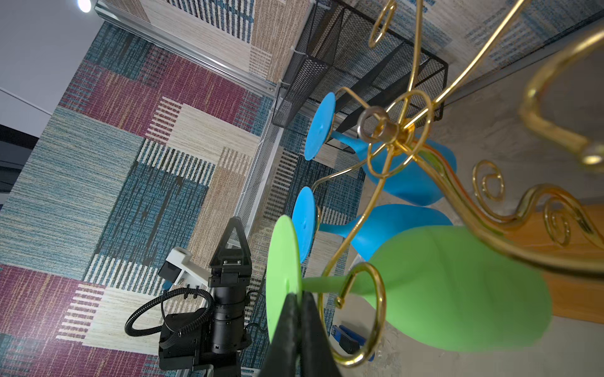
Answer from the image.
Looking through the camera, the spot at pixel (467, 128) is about 45.4 cm away.
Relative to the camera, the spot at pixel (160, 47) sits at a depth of 67.2 cm.
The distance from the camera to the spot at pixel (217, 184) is 69.2 cm.
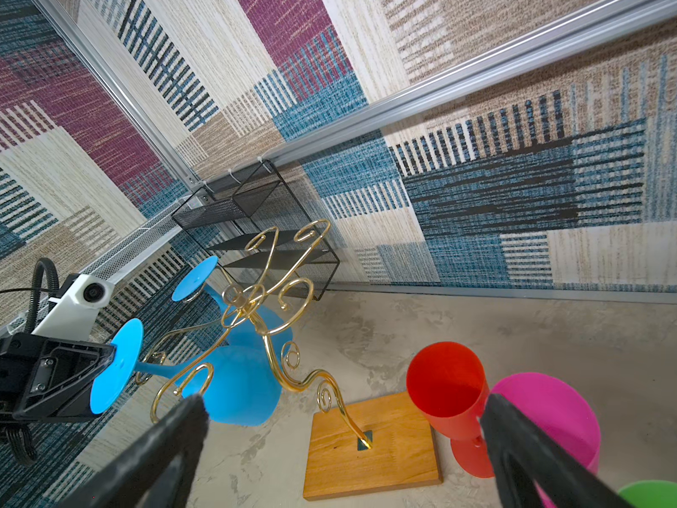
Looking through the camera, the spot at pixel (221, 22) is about 48.5 cm away.
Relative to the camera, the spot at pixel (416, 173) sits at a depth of 51.4 cm.
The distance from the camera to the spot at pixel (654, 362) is 35.9 cm.
